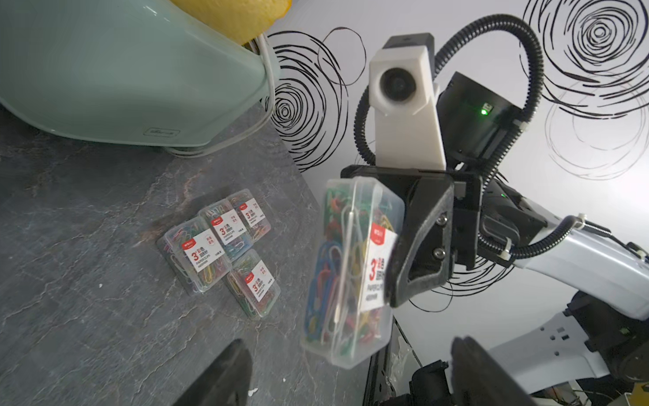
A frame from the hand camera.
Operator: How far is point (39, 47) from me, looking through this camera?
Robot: Approx. 231 mm.
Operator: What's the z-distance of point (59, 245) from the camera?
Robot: Approx. 257 mm.
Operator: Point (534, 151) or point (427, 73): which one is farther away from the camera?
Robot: Point (534, 151).
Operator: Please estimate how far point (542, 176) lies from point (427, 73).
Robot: Approx. 627 mm.
